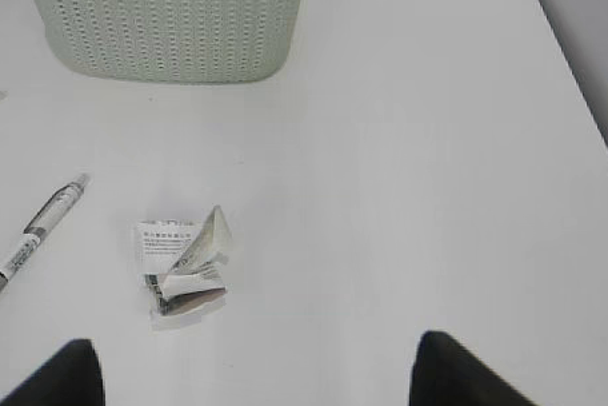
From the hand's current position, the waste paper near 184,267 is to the left.
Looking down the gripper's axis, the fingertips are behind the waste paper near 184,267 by 25.4 centimeters.
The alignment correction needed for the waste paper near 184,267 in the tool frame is 4.2 centimeters left and 10.0 centimeters down.
